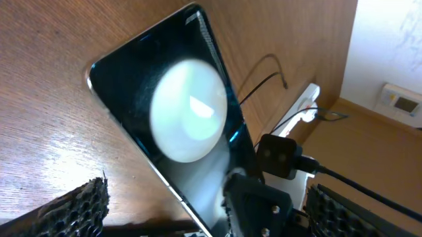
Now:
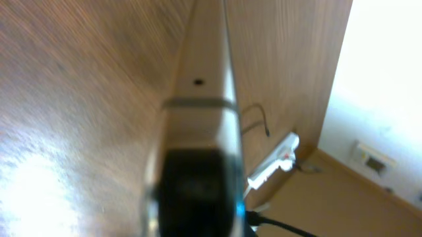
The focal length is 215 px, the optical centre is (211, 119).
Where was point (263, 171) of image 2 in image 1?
[285, 126]
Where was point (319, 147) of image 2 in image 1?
[341, 96]
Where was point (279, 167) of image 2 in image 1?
[301, 119]
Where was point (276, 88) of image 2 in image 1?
[290, 33]
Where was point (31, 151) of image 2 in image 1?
[53, 125]
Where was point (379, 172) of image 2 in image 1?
[411, 112]
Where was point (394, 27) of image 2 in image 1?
out of view
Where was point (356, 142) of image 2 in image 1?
[383, 84]
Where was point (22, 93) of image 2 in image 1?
[26, 65]
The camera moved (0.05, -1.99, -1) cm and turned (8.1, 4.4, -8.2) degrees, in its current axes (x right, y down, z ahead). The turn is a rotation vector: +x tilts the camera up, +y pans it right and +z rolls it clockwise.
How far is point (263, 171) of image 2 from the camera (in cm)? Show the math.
In image 1: (285, 126)
Lens distortion: small
With the camera's turn undone = (285, 126) rotated by (-8.1, -4.4, 8.2) degrees = (264, 166)
Shift in y = 166 - 171 = -5 px, too small to triangulate
Depth by eye ≈ 62.8 cm
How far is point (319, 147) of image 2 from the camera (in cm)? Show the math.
In image 1: (341, 96)
Lens distortion: small
With the camera's turn undone = (341, 96) rotated by (-8.1, -4.4, 8.2) degrees = (319, 144)
Shift in y = 144 - 147 = -3 px, too small to triangulate
Depth by eye ≈ 103.8 cm
